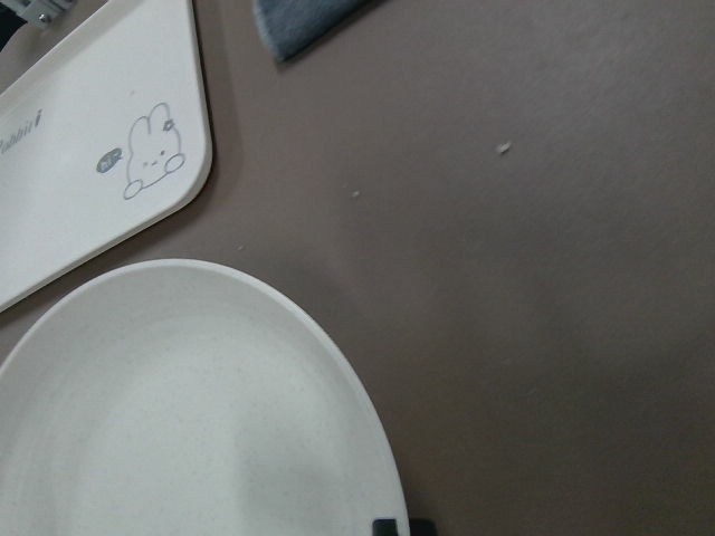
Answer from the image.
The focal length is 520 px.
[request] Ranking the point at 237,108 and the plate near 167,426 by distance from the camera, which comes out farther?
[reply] the point at 237,108
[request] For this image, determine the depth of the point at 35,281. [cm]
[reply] 38.3 cm
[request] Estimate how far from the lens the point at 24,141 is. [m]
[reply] 0.461 m
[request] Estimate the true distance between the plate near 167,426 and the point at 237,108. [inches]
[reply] 8.0 in
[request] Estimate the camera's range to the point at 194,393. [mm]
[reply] 222 mm
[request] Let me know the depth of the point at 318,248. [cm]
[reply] 27.6 cm
